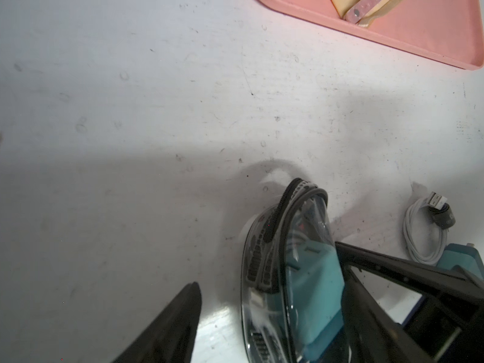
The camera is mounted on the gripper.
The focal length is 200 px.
| TCP to the oval case at pixel (282, 267) along tool axis (centimetres) | 0.9 |
| lateral gap to the oval case at pixel (282, 267) (centimetres) | right by 0.6 |
